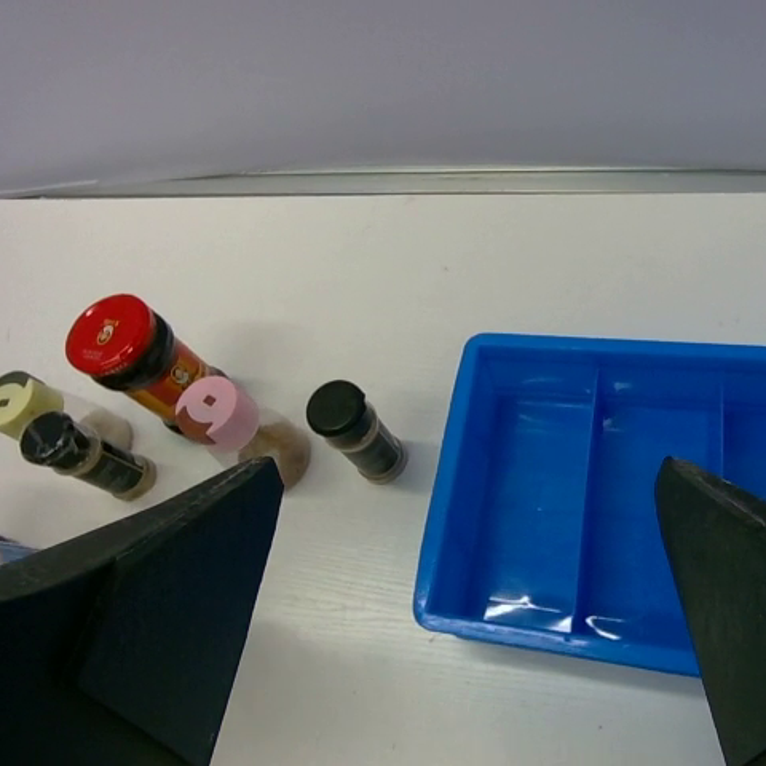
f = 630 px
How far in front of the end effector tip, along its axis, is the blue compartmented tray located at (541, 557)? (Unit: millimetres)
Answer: 113
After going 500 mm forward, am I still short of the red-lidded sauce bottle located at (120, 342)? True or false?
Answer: false
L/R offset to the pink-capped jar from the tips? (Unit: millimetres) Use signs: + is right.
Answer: -167
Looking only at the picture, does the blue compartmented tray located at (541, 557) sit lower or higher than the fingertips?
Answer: lower
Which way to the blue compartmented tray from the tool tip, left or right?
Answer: right
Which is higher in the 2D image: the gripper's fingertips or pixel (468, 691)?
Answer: the gripper's fingertips
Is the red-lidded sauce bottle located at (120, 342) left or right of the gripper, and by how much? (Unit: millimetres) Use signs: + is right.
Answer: -243
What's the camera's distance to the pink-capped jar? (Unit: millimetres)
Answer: 426
